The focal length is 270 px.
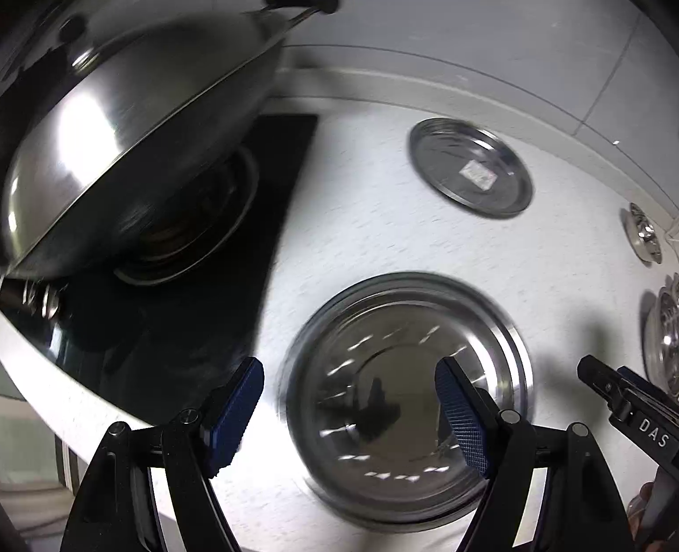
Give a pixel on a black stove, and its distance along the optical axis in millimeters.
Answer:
(177,328), 238 millimeters

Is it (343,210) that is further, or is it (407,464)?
(343,210)

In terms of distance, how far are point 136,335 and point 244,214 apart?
0.19m

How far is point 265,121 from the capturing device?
37.8cm

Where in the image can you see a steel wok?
(124,125)

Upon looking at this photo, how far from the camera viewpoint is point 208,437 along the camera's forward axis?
6.1 cm

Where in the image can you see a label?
(471, 167)

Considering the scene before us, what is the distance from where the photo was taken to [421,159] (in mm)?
344

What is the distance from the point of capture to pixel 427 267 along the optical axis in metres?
0.28

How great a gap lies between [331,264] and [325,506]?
0.25m

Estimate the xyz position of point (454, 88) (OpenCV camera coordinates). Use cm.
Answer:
(18.9, -32.1, 34.0)

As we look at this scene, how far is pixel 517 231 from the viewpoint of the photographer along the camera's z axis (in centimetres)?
31.3

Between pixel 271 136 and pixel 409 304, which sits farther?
pixel 271 136

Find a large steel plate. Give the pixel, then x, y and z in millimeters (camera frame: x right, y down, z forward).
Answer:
[405,399], at (60, 112, 221)

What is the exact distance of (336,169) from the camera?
1.101 ft

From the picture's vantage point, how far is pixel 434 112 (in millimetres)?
386

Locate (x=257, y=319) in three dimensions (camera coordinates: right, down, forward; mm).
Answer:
(-80, 42, 249)

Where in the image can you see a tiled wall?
[478,45]

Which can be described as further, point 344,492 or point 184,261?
point 184,261

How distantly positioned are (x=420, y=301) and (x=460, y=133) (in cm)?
31.0

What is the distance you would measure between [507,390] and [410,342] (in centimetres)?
12.8

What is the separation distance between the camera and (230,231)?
277 mm
